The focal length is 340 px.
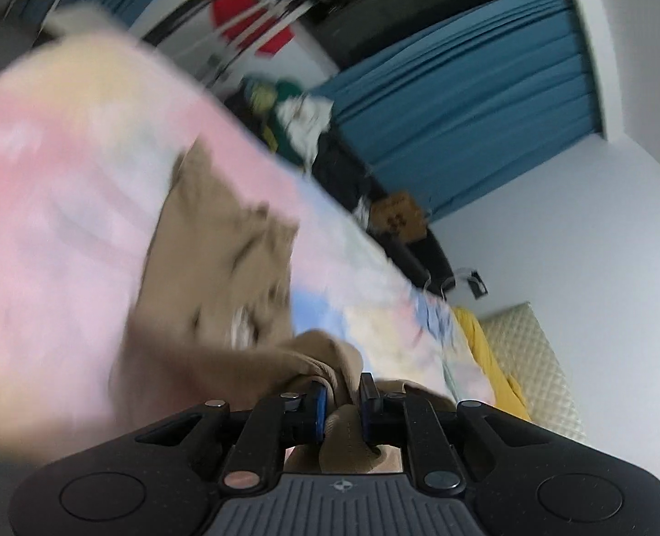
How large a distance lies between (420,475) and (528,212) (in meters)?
2.383

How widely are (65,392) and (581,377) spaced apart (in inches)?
78.14

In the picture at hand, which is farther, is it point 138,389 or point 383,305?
point 383,305

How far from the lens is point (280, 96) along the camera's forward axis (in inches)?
57.49

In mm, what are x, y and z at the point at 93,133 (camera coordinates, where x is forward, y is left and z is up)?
(335, 302, 179)

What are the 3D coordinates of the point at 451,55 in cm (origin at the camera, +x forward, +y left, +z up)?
(154.0, -65.3, 119.9)

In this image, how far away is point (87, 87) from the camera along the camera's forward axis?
0.344 meters

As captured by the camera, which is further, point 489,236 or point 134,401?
point 489,236

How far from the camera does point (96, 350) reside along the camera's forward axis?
23.7 cm

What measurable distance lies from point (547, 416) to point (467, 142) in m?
1.702

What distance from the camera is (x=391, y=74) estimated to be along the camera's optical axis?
161.7 centimetres

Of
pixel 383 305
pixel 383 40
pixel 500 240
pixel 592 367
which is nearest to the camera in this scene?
pixel 383 305

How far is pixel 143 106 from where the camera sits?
0.443 metres

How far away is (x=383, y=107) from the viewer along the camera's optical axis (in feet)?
5.858

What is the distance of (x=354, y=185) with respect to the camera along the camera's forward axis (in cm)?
160.3

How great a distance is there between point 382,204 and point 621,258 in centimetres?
156.2

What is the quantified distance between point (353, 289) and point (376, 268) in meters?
0.235

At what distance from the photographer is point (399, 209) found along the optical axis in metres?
2.078

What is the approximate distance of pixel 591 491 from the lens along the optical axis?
1.60 inches

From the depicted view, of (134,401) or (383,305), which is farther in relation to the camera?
(383,305)

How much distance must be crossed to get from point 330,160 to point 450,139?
955 millimetres

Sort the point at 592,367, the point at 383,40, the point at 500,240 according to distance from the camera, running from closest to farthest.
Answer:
the point at 592,367 → the point at 383,40 → the point at 500,240

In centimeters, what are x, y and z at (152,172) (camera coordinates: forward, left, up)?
(41.4, 24.4, 13.6)
